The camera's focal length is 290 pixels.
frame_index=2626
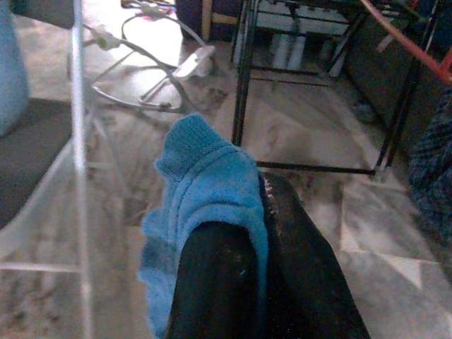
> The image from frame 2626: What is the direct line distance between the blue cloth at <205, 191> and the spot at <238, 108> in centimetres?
86.0
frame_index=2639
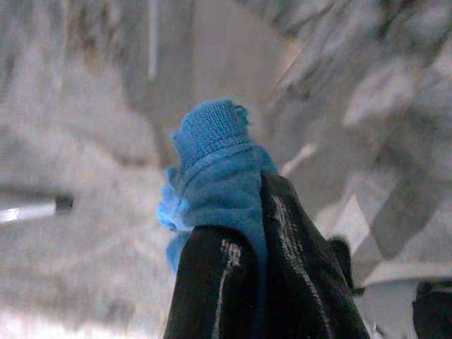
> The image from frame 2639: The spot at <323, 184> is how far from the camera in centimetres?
66.3
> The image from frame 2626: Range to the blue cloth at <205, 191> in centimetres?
7.5
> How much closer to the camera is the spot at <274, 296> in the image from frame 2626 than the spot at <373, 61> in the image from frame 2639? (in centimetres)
66.6
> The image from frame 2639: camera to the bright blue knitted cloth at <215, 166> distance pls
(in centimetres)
8.1
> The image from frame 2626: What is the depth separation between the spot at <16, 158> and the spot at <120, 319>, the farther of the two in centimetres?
21.7
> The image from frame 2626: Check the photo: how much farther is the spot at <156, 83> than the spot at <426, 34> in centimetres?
47.9
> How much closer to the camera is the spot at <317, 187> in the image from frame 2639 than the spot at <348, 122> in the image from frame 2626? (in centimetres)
69.2
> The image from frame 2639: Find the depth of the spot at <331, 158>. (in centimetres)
67.4
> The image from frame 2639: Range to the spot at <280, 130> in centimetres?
67.1
